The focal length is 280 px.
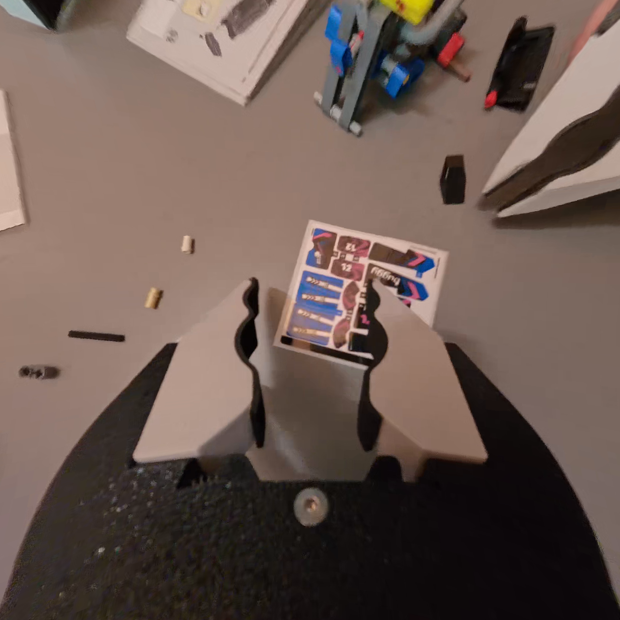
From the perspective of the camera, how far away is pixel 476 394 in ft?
0.247

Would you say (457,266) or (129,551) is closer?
(129,551)

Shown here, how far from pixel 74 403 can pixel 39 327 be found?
53 mm

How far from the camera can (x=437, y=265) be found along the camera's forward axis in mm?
166

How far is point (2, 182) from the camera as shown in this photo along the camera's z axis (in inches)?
7.44

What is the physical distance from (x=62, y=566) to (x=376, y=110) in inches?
9.23

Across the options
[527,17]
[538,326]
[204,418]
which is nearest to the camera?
[204,418]

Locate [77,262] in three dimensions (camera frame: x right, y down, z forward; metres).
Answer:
(-0.144, -0.030, 0.179)

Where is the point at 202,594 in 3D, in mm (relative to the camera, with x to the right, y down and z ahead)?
(-15, 41, 41)

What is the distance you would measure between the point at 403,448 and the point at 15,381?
8.71 inches

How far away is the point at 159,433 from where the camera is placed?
66 mm

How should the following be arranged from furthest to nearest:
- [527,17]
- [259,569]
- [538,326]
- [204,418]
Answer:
[527,17]
[538,326]
[204,418]
[259,569]

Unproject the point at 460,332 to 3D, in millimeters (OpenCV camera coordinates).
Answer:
(86, 12, 159)

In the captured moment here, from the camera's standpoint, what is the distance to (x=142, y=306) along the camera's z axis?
173mm

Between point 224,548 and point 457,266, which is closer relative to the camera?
point 224,548

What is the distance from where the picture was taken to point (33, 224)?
0.185 meters

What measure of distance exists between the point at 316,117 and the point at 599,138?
0.174m

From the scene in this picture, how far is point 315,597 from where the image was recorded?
0.040m

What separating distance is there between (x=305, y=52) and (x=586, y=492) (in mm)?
309

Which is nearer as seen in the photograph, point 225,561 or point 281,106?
point 225,561

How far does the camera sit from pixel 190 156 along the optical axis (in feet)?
0.612

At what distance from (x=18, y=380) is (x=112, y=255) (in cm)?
9.0

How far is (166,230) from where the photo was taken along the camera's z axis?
0.179 meters
